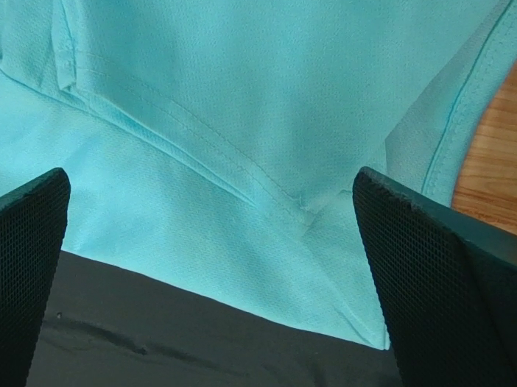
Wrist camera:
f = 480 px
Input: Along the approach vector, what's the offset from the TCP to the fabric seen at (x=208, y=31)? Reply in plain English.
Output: Estimated 0.090 m.
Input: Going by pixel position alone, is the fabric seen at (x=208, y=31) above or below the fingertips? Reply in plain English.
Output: The fabric seen at (x=208, y=31) appears above the fingertips in the photo.
